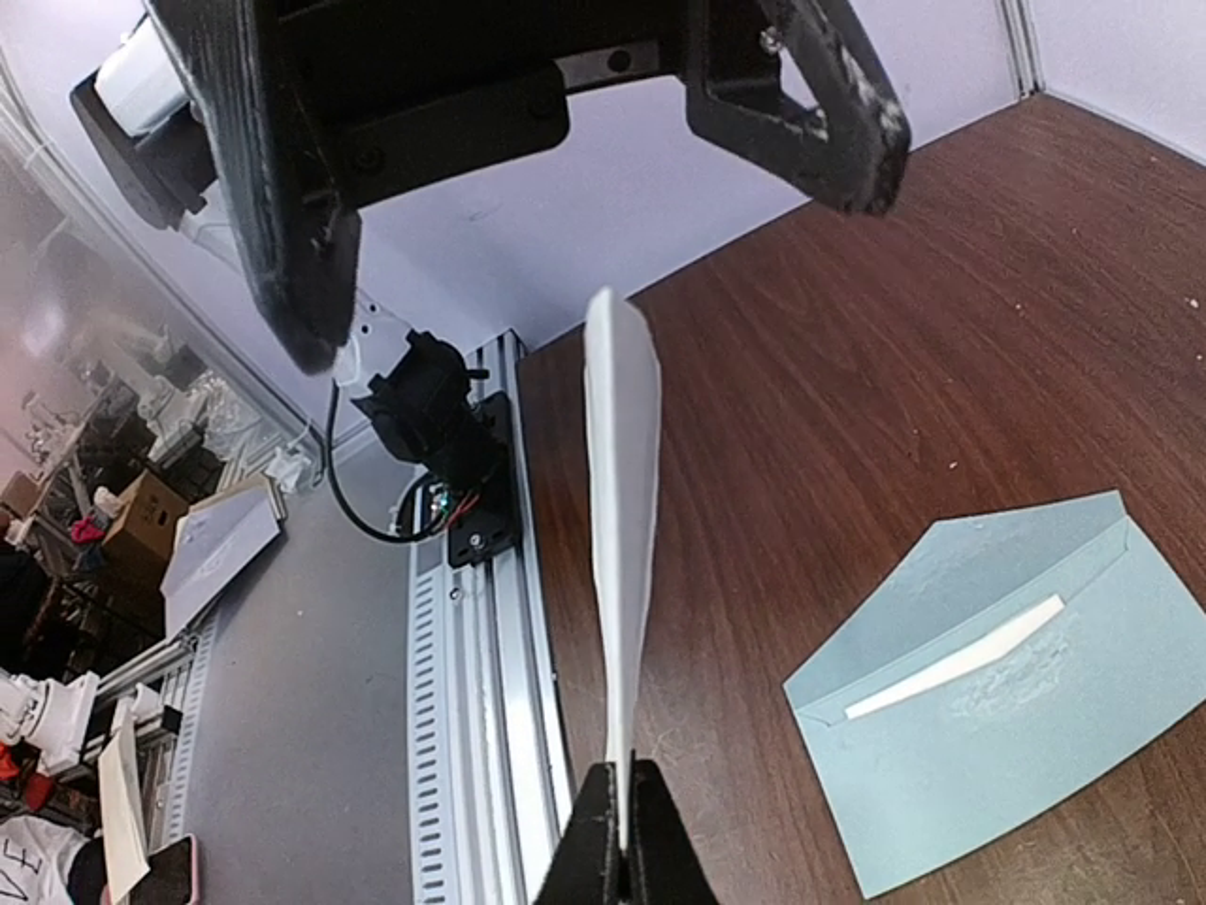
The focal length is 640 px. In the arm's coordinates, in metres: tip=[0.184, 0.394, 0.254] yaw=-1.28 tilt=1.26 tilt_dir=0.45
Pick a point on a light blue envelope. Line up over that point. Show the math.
Light blue envelope: at (1027, 649)
Spot straight below the gripper: (849, 888)
Offset right in the picture ≈ 0.114 m
Offset up in the picture ≈ 0.092 m
Picture right, in the arm's axes = (cos(yaw), sin(yaw)) = (cos(-1.28), sin(-1.28)) = (0.287, -0.958)
Picture up, in the arm's axes = (-sin(yaw), cos(yaw)) = (0.958, 0.287)
Move = offset right × picture right + offset up × picture up = 0.114 × (0.287, -0.958) + 0.092 × (0.958, 0.287) = (0.121, -0.083) m
New position = tip + move = (0.184, 0.394) + (0.121, -0.083) = (0.305, 0.311) m
Distance to move = √(0.121² + (-0.083)²) = 0.147 m
Lined up before the move (within 0.02 m)? 0.147 ≥ 0.02, so no
